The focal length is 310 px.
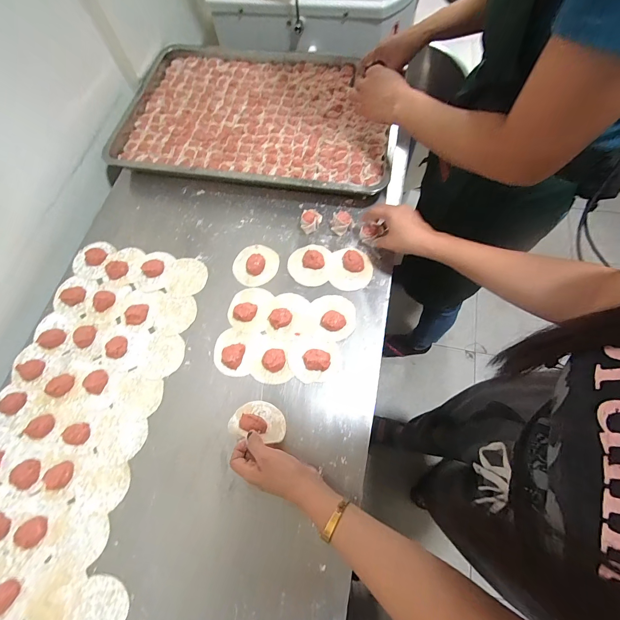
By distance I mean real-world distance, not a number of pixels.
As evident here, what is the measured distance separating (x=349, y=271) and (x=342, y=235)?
73 mm

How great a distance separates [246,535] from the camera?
0.42 m

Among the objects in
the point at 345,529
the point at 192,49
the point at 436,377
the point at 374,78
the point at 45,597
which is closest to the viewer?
the point at 345,529

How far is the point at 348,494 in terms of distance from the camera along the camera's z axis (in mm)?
431

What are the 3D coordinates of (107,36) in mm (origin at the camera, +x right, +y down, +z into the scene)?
(-401, -543, 625)

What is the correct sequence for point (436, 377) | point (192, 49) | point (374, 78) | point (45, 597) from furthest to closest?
1. point (436, 377)
2. point (192, 49)
3. point (374, 78)
4. point (45, 597)

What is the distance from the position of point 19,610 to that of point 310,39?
1.23 metres

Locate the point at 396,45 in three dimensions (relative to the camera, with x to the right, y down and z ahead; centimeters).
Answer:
(16.9, -51.9, 61.6)

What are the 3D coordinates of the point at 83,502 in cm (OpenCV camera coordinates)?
(-31.9, 27.1, 44.3)

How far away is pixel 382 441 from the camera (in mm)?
1143

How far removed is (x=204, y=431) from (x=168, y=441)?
0.06m

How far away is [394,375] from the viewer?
48.65 inches

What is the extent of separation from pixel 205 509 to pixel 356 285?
406mm

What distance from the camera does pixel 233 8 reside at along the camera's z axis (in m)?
0.79

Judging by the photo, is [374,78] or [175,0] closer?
[374,78]

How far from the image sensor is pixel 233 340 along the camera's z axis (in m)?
0.52

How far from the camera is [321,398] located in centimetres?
47.7

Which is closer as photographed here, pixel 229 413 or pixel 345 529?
pixel 345 529

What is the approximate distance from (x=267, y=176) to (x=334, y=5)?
49.3cm

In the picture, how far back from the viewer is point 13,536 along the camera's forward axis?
428 millimetres

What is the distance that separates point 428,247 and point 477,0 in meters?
0.44

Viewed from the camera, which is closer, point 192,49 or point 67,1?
point 67,1

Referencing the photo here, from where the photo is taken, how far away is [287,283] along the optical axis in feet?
1.82
